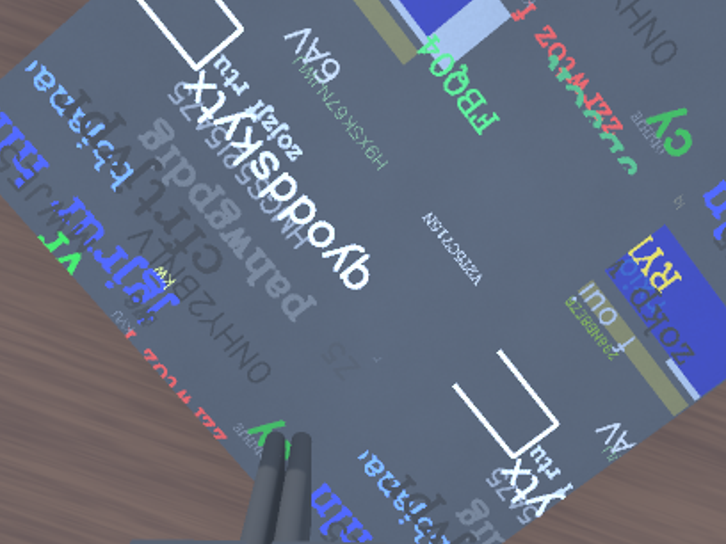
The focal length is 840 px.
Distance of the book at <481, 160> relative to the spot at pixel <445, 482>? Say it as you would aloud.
eight centimetres
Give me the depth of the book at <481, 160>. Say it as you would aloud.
twenty centimetres
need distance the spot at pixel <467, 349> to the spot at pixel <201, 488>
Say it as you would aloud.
nine centimetres
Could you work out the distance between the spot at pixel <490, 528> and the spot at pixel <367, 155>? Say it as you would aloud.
ten centimetres
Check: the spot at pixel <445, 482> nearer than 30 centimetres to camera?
yep
